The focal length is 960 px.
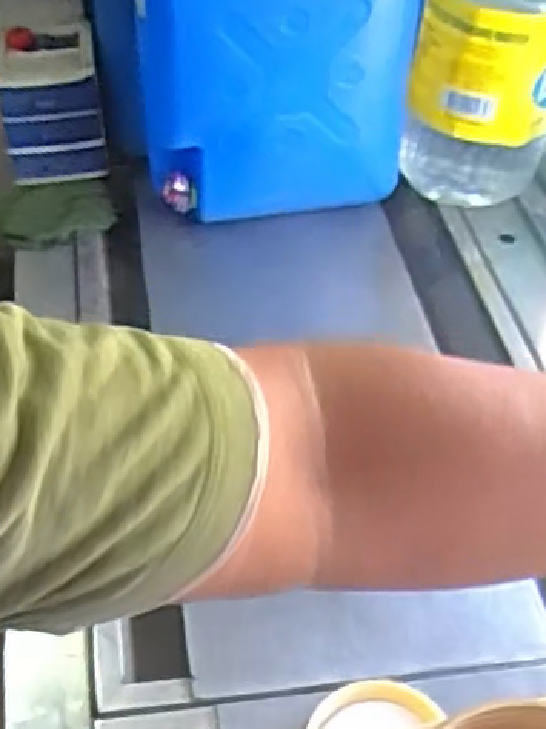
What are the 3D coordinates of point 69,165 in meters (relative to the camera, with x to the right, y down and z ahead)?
(-0.285, -0.274, 1.379)

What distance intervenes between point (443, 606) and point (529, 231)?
61.6 centimetres

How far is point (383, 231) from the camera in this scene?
53.77 inches

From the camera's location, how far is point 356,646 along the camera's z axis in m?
0.84

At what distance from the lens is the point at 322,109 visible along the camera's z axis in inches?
47.81

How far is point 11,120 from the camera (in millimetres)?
1310

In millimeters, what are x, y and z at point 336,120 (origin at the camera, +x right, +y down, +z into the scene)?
(75, -291, 1223)

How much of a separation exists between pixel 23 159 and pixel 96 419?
3.838 ft

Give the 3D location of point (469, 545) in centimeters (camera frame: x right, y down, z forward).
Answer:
(7.3, 6.8, 35.8)

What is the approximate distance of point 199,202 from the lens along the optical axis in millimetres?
1295

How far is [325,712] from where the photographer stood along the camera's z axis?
0.79 meters

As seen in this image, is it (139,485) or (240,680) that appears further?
(240,680)

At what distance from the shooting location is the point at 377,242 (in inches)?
54.49

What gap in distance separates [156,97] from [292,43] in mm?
187

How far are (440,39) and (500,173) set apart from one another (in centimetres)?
26.4

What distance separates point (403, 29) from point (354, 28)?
0.09m

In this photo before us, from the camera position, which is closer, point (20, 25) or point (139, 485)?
point (139, 485)

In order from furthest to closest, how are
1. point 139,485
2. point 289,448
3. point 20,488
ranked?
point 289,448
point 139,485
point 20,488

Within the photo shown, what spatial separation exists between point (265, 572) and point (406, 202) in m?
1.06

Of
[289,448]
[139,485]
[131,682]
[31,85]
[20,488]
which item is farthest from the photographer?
[31,85]

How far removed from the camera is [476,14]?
1181mm

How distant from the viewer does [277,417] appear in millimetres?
332

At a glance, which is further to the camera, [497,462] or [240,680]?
[240,680]
